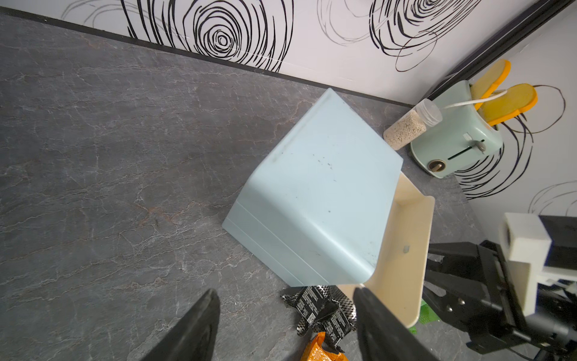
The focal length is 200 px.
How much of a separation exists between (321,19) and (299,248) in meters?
0.480

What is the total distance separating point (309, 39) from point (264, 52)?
0.369ft

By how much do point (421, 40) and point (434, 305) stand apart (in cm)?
65.0

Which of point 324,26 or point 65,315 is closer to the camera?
point 65,315

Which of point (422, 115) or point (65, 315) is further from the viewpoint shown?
point (422, 115)

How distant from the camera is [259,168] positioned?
0.164m

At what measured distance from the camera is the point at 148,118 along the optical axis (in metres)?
0.311

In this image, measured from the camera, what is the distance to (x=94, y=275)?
0.722ft

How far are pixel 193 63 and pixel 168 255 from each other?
1.093 ft

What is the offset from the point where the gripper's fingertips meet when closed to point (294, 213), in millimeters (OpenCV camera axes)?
(6, -26, 72)

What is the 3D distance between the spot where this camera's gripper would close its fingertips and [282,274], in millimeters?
194

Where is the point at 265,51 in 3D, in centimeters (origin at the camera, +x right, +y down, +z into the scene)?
(-5.0, -28.7, 47.4)

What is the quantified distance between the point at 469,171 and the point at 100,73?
986mm

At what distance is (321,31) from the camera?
473 millimetres

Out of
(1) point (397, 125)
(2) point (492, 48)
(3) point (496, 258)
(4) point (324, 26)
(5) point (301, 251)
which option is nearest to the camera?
(5) point (301, 251)

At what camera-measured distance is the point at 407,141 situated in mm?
538

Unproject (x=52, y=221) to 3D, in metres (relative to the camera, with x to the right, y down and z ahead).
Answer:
(-0.259, 0.040, 0.222)

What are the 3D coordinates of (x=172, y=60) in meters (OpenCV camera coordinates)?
(-0.211, -0.210, 0.372)

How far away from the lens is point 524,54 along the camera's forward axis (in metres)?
0.571

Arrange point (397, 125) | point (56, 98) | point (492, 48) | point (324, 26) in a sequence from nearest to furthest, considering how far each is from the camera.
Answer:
point (56, 98)
point (324, 26)
point (397, 125)
point (492, 48)

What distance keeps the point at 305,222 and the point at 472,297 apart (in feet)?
0.615

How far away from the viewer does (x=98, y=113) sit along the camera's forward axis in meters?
0.284

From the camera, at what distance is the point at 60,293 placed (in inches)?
8.05

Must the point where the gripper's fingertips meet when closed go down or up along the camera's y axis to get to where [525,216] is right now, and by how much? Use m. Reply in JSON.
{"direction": "up", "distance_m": 0.023}

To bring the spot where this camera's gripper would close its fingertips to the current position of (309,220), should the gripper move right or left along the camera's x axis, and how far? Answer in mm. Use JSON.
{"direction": "right", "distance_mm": 18}

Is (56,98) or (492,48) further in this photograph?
(492,48)

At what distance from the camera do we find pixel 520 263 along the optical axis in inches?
7.15
